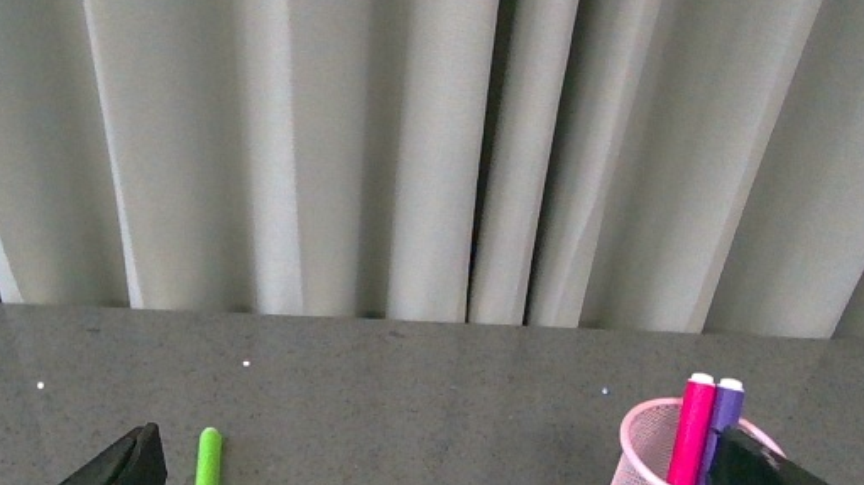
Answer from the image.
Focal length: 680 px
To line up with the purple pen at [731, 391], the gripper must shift right.
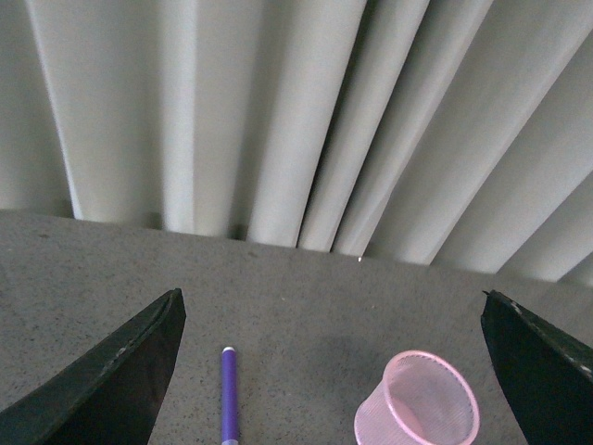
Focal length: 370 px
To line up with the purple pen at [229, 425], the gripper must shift left.
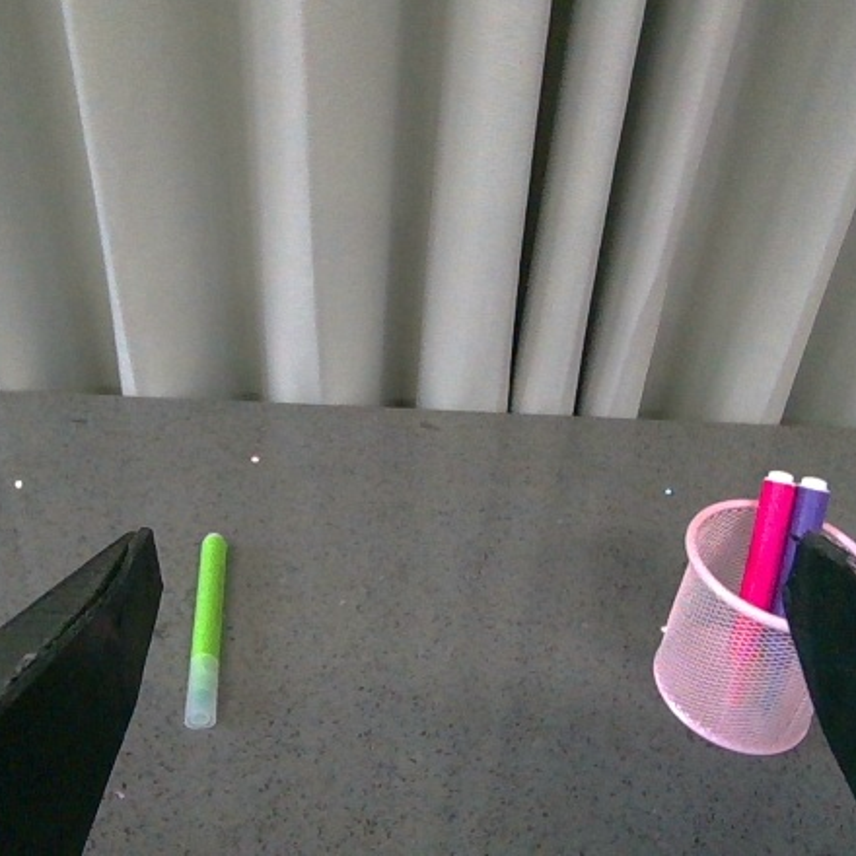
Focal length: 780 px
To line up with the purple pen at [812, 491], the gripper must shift right.
